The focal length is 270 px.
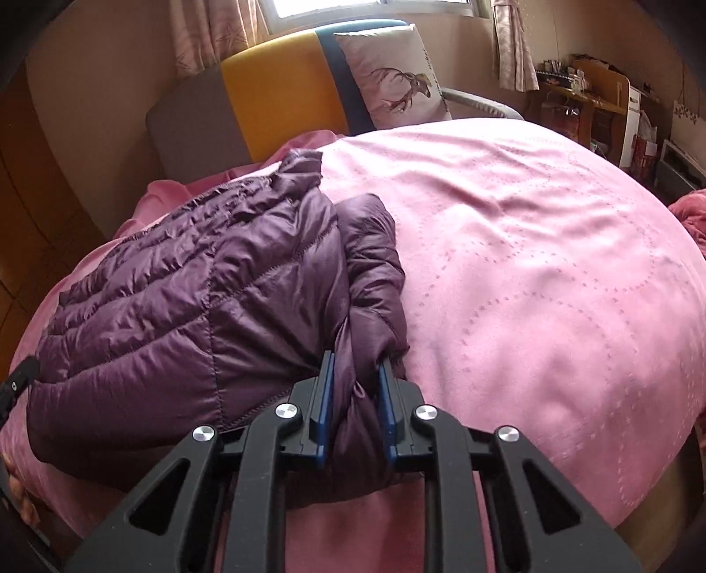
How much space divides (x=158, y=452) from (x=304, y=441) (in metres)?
0.11

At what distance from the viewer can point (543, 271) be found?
16.3 cm

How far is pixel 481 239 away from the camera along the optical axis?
0.20 meters

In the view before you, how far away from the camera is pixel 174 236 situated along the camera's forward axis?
19.4 centimetres

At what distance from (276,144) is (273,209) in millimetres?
895

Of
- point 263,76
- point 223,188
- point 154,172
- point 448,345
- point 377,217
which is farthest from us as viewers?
point 154,172

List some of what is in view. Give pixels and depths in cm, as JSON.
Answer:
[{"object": "jacket", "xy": [177, 318], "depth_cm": 12.8}, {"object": "pillow", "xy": [393, 79], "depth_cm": 70.8}]

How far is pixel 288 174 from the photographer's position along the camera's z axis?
0.21 m

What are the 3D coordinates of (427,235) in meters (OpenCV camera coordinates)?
(0.063, -0.049, 0.220)

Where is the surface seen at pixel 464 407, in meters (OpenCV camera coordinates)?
(0.058, 0.059, 0.124)

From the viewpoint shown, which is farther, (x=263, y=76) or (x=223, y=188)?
(x=263, y=76)

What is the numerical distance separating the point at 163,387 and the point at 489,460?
0.14 m

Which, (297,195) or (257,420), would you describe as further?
(297,195)

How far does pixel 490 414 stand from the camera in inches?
4.58

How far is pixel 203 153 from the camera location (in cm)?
84.0

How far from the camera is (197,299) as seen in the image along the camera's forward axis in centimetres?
13.3

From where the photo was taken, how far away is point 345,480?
0.316ft

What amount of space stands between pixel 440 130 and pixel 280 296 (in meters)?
0.40
